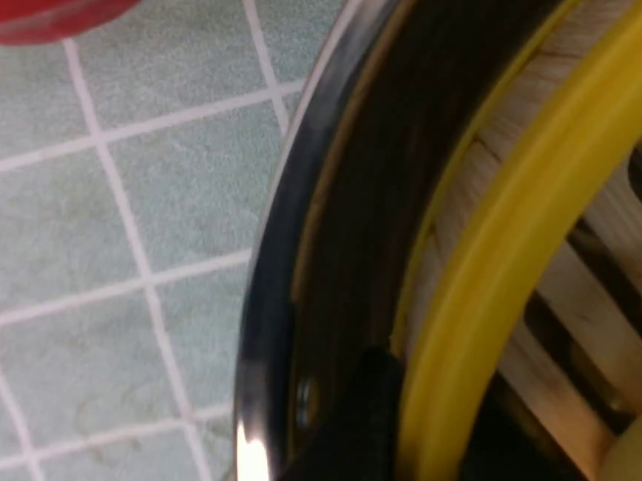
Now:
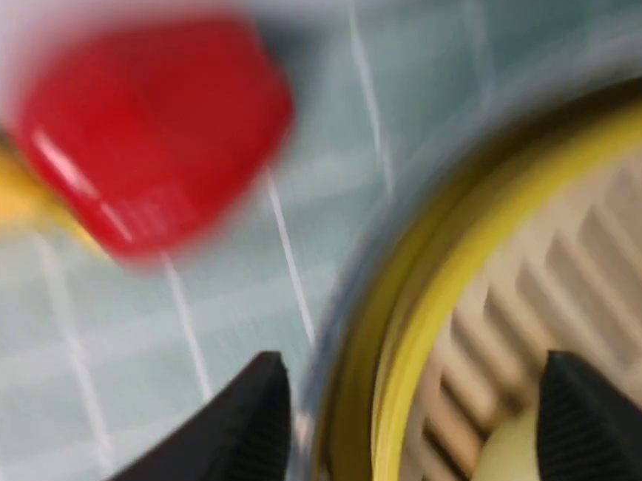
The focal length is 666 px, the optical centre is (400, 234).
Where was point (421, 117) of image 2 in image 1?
out of view
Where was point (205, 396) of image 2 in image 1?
[133, 224]
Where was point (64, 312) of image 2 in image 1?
out of view
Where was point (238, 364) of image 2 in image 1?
[185, 174]
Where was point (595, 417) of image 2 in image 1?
on the gripper
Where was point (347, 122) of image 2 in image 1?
out of view
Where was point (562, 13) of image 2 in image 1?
out of view
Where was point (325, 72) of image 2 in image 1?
out of view
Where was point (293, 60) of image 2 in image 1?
out of view
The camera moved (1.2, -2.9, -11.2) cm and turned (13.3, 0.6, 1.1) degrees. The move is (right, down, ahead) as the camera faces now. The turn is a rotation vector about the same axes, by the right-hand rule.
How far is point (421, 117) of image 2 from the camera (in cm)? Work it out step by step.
Same point in image 1: out of view, so can't triangulate
Depth: about 28.4 cm
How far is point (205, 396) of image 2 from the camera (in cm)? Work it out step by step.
Same point in image 1: (133, 224)
Lens distortion: small
Corrected for the turn = (133, 224) rotated by (-13.3, -0.6, -1.1) degrees = (119, 387)
Disparity in x = 119 - 205 = -86 px
Pixels from centre = 119 - 400 = -281 px
Depth = (focal length * move right - pixels from centre * move ahead) / disparity = (666 * 1.2 - (-281) * (-11.2)) / (-86) = (799.2 - 3147.2) / (-86) = -2348 / (-86) = 27.3 cm
